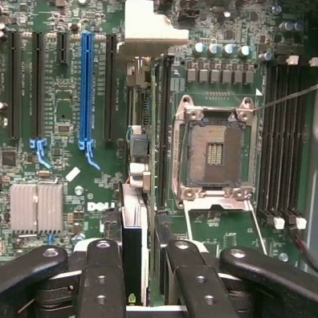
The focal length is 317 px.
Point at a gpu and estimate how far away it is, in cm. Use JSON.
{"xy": [134, 238], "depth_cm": 12.9}
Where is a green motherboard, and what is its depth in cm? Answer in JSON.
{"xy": [63, 134], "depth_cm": 27.6}
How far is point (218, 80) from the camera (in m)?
0.279
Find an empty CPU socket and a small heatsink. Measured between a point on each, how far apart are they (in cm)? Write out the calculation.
Empty CPU socket: at (215, 149), depth ≈ 28.5 cm
Small heatsink: at (37, 206), depth ≈ 27.4 cm
Gap across the image ≈ 16.5 cm
Depth gap = 28.5 - 27.4 = 1.1 cm
Distance = √(gap across the image² + depth gap²) = √(16.5² + 1.1²) = 16.5 cm
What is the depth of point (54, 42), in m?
0.269
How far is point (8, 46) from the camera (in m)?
0.259
